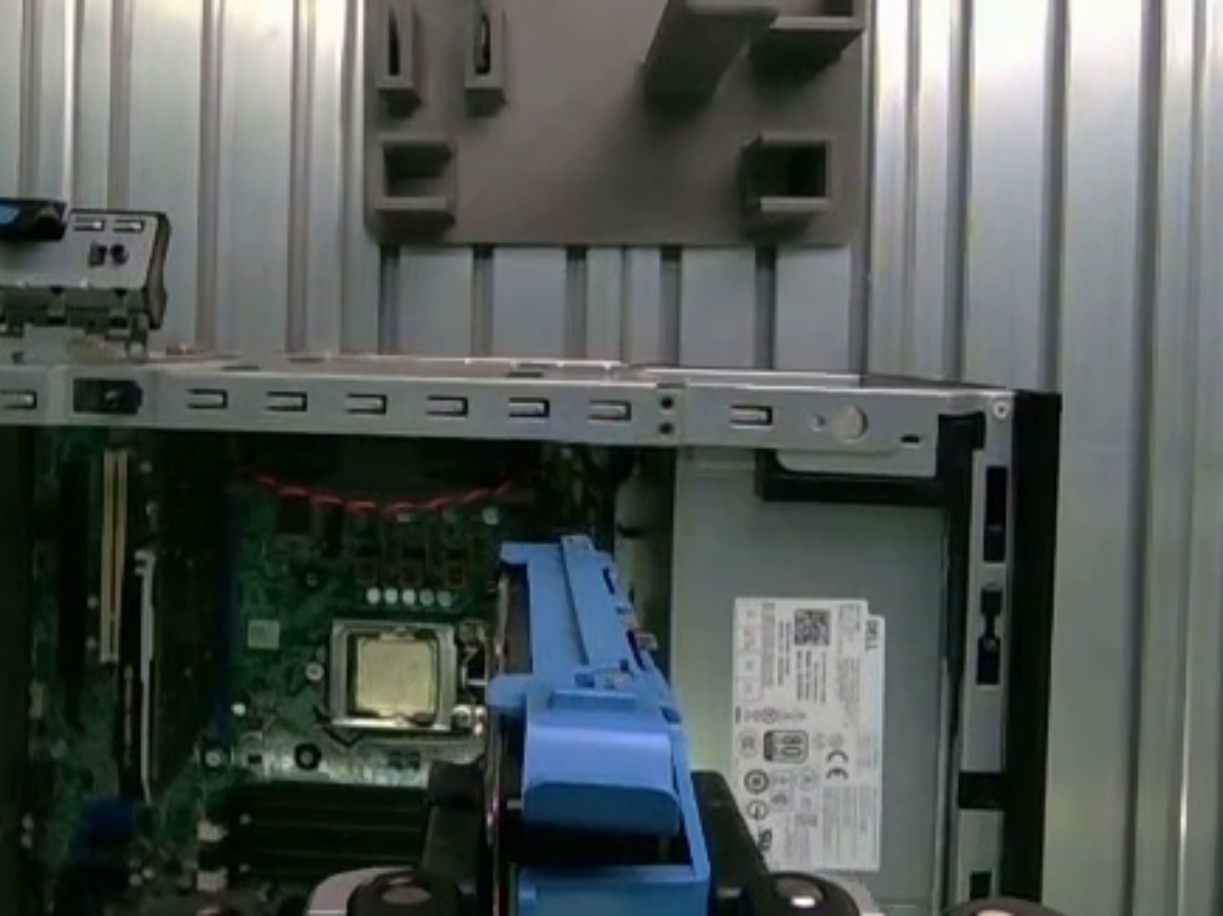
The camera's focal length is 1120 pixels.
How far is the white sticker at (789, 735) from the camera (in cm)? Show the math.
Physical span: about 4.2 cm
Opposite edges: (734, 735), (883, 735)
Span in pixels = 883 - 734 = 149 px
Distance from the camera = focal length * physical span / span in pixels = 1120 * 4.2 / 149 = 31.6 cm
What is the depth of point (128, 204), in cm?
47.8
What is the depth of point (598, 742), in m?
0.125
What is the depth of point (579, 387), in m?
0.300
